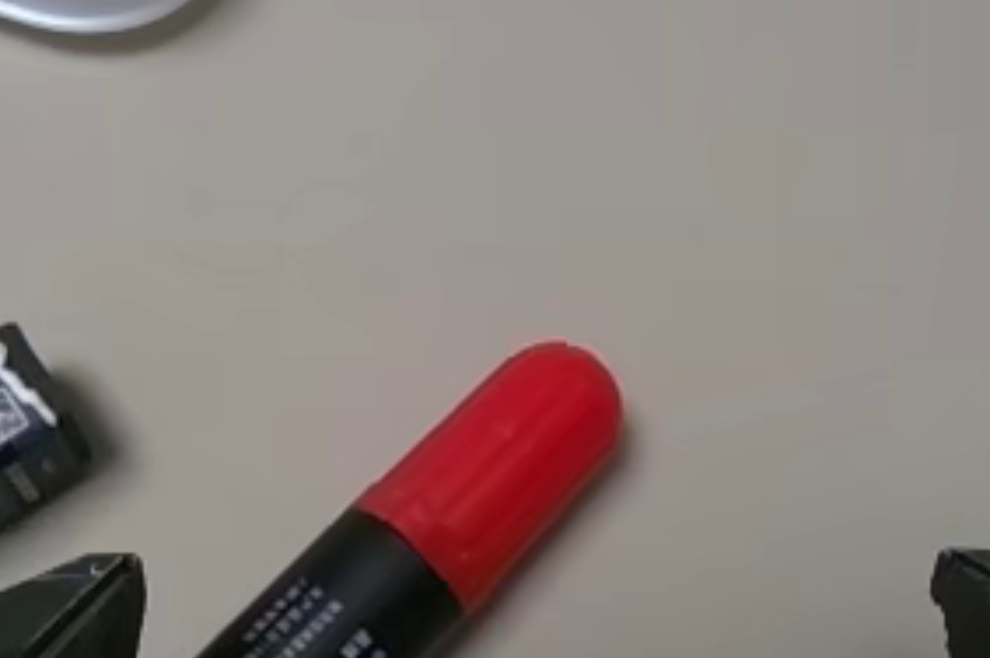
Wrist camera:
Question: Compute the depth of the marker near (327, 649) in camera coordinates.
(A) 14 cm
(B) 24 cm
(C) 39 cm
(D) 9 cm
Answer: (A)

